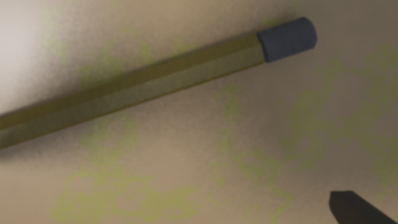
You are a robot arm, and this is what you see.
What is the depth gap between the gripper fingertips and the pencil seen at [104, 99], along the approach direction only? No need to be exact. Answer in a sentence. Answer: The approach depth from the fingertips to the pencil seen at [104, 99] is about 0.01 m.
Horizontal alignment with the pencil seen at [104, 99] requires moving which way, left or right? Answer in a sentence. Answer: The pencil seen at [104, 99] lies to the gripper's left.
